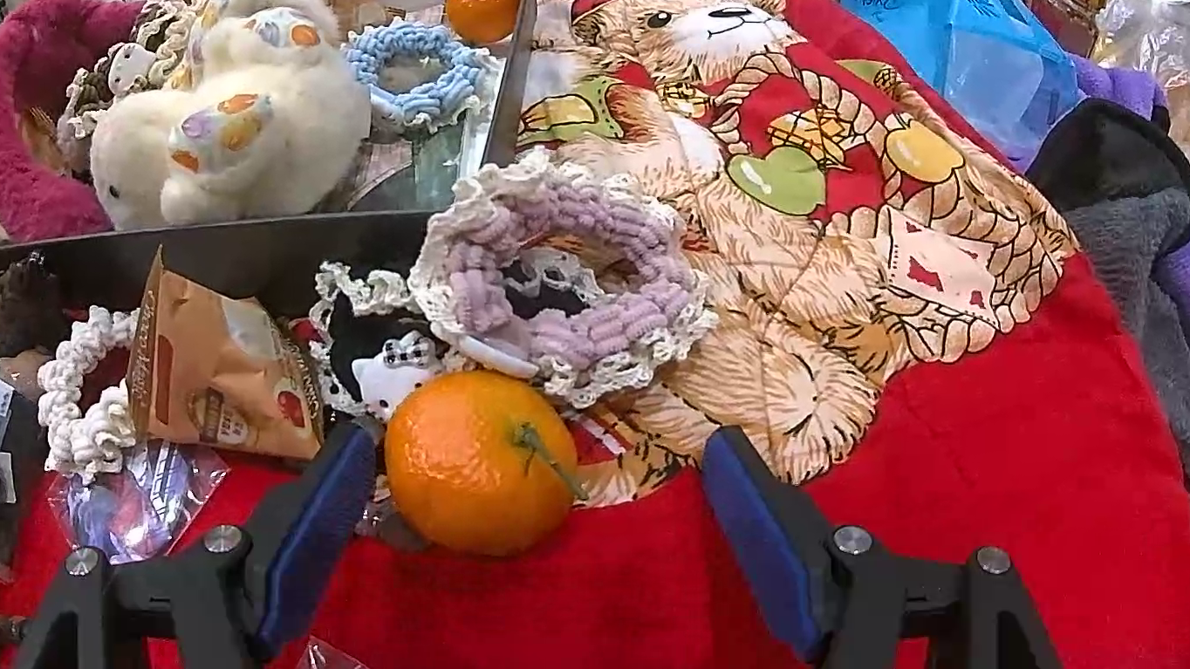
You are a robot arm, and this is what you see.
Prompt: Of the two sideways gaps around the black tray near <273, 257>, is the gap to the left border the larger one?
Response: no

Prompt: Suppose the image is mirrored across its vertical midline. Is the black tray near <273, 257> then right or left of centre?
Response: right

